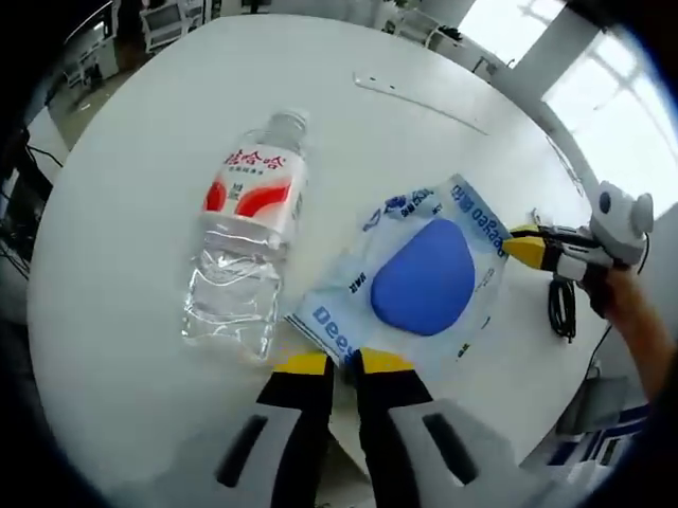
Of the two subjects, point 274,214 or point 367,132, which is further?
point 367,132

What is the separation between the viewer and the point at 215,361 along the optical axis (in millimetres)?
109

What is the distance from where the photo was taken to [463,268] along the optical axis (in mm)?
170

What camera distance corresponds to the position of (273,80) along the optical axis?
213 millimetres

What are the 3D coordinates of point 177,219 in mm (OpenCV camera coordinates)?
(-124, -24, 130)

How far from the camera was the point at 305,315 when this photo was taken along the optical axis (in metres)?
0.121

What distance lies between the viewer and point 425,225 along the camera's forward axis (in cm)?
17.8

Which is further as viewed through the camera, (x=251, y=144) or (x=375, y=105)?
(x=375, y=105)

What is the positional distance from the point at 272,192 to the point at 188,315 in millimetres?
96

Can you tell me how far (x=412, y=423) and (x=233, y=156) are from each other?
14.0 cm

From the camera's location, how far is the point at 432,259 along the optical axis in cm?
16.3

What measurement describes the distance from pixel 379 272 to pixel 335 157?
0.111 m

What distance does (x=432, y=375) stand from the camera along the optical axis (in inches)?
5.61

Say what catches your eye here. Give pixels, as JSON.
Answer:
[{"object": "round white desk", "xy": [127, 212]}]

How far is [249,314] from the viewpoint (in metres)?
0.113

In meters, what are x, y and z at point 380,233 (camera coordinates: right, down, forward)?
(0.027, -0.014, 0.164)

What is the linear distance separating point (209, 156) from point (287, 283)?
0.132m

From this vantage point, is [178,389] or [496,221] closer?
[178,389]
